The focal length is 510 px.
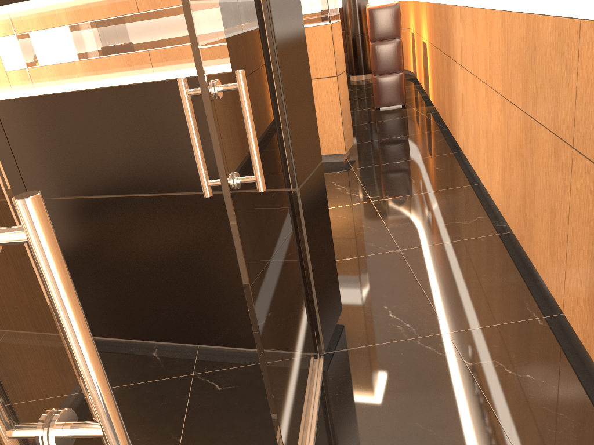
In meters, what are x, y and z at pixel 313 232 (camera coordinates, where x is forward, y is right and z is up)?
(2.41, 0.08, -0.04)

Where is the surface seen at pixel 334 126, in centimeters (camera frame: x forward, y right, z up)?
(555, 41, 104)

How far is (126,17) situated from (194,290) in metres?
1.32

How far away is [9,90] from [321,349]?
6.45 feet

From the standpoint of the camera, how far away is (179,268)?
8.56 feet

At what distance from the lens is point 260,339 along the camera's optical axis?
1.50 m

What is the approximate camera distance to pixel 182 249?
8.37 ft

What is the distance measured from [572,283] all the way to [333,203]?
2.49 m

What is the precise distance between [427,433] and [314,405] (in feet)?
1.64

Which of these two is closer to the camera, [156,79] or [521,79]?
[156,79]

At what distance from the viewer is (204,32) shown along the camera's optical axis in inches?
48.4

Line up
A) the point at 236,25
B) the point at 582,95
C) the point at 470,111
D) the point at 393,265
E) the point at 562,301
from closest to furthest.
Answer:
1. the point at 236,25
2. the point at 582,95
3. the point at 562,301
4. the point at 393,265
5. the point at 470,111

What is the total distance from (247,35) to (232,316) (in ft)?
4.81

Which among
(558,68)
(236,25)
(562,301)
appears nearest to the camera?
(236,25)

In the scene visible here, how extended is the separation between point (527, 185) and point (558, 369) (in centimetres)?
108

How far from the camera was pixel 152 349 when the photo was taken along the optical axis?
9.56 ft

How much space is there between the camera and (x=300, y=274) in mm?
2252

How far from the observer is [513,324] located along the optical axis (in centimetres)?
264

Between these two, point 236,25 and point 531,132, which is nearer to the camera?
point 236,25

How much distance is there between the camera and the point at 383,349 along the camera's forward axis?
2.61 meters

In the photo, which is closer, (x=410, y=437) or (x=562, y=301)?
(x=410, y=437)

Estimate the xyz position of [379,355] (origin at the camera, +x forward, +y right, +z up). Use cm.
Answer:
(257, 41, -67)

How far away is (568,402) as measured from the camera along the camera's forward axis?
2.12 m
